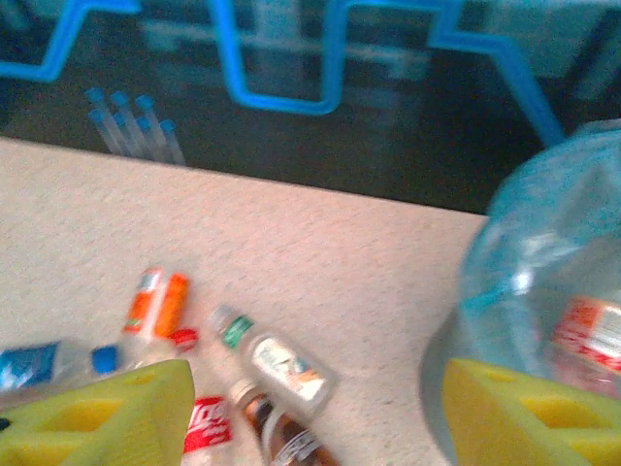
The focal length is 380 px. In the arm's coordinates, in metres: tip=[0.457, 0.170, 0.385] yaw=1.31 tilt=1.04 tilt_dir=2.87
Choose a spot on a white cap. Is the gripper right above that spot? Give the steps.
White cap: pixel (245, 385)
Where the gripper would land: (313, 456)
Error right in the image ≈ -0.074 m
Error up in the image ≈ 0.069 m
Image right, in the arm's axes = (cos(yaw), sin(yaw)) = (cos(1.31), sin(1.31)) = (0.258, 0.966)
Image up, in the arm's axes = (-sin(yaw), cos(yaw)) = (-0.966, 0.258)
Move = error right × image right + error up × image up = -0.074 × (0.258, 0.966) + 0.069 × (-0.966, 0.258) = (-0.086, -0.054) m
New position = tip + move = (0.457, 0.170) + (-0.086, -0.054) = (0.371, 0.116) m
Distance to move = √((-0.086)² + (-0.054)²) = 0.102 m
Lined up (within 0.02 m)? 0.102 ≥ 0.02, so no
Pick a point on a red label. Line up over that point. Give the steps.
Red label: pixel (210, 426)
Where the gripper would land: (313, 456)
Error right in the image ≈ -0.101 m
Error up in the image ≈ 0.026 m
Image right, in the arm's axes = (cos(yaw), sin(yaw)) = (cos(1.31), sin(1.31)) = (0.258, 0.966)
Image up, in the arm's axes = (-sin(yaw), cos(yaw)) = (-0.966, 0.258)
Move = error right × image right + error up × image up = -0.101 × (0.258, 0.966) + 0.026 × (-0.966, 0.258) = (-0.051, -0.091) m
New position = tip + move = (0.457, 0.170) + (-0.051, -0.091) = (0.406, 0.079) m
Distance to move = √((-0.051)² + (-0.091)²) = 0.104 m
Lined up before the move (within 0.02 m)? 0.104 ≥ 0.02, so no
